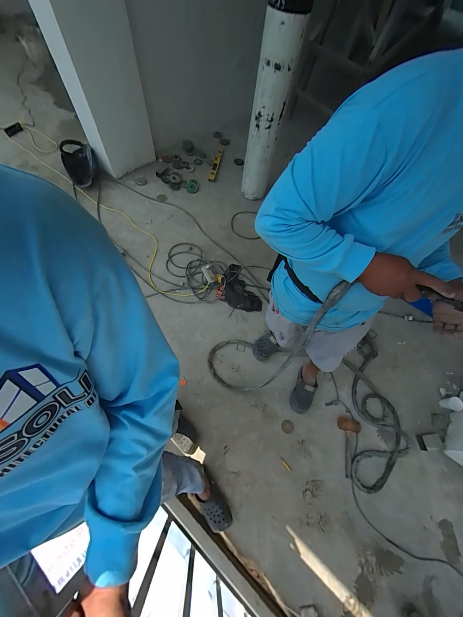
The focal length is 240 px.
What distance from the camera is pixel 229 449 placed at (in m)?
1.217

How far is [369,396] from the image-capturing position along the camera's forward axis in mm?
1369

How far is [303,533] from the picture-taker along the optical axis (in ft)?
3.601

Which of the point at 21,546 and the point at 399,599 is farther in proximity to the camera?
the point at 399,599

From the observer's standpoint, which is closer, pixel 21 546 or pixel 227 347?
pixel 21 546

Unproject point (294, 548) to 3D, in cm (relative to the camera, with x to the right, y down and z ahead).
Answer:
(28.6, 109.0, 107.1)

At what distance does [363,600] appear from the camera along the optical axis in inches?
39.49

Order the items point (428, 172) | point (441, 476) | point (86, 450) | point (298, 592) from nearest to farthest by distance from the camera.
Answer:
point (86, 450) < point (428, 172) < point (298, 592) < point (441, 476)

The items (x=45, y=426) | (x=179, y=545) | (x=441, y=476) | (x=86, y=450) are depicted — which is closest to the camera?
(x=45, y=426)

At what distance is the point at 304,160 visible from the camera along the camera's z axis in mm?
426

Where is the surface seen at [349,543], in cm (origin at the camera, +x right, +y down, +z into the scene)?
(54.6, 108.9, 109.2)

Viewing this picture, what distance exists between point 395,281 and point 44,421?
1.845ft

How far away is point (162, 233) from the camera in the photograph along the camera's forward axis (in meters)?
1.828

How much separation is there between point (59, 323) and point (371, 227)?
20.37 inches

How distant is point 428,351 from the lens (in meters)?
1.499

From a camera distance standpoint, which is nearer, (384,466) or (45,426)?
(45,426)

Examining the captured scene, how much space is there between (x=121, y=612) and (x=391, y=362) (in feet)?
5.547

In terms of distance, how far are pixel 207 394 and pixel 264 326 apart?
21.19 inches

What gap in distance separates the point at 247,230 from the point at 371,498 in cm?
179.0

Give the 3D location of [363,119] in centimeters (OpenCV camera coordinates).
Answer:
(20.1, -28.6, 35.7)

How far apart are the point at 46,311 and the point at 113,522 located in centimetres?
31.1

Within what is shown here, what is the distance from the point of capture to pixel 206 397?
1.332 m

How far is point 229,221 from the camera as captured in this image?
75.61 inches
